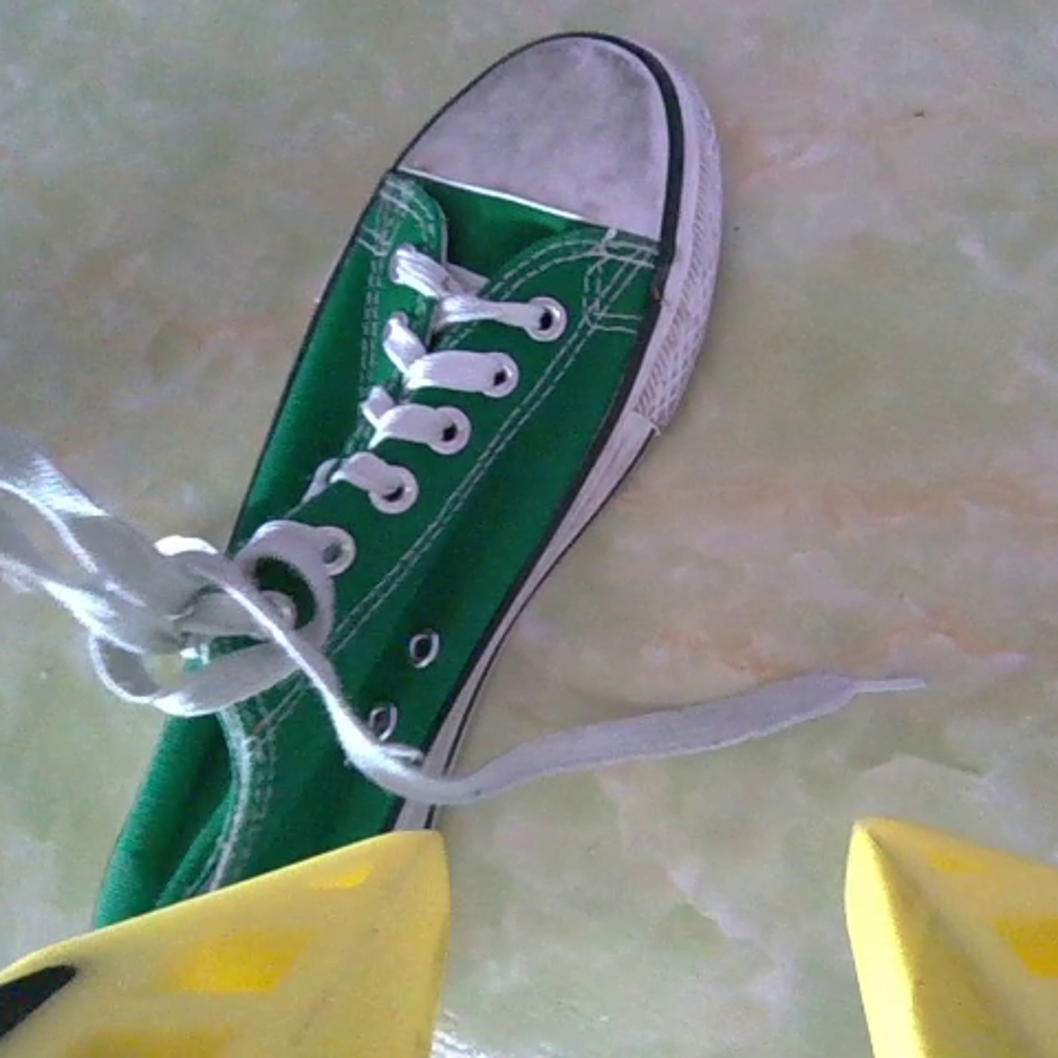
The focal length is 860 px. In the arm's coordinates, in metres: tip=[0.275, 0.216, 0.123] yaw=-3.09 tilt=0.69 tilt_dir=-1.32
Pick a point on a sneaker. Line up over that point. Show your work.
Sneaker: pixel (501, 347)
Going straight down, the gripper lands at: (727, 797)
Gap right in the picture: about -0.040 m
Gap up in the picture: about 0.096 m
Picture right, in the arm's axes = (cos(yaw), sin(yaw)) = (cos(-3.09), sin(-3.09)) = (-0.999, -0.052)
Picture up, in the arm's axes = (-sin(yaw), cos(yaw)) = (0.052, -0.999)
Move = gap right * picture right + gap up * picture up = -0.040 * (-0.999, -0.052) + 0.096 * (0.052, -0.999) = (0.045, -0.094) m
New position = tip + move = (0.275, 0.216) + (0.045, -0.094) = (0.320, 0.122) m
Length of the move = sqrt(0.045^2 + (-0.094)^2) = 0.104 m
Already lined up (within 0.02 m)? 0.104 >= 0.02, so no
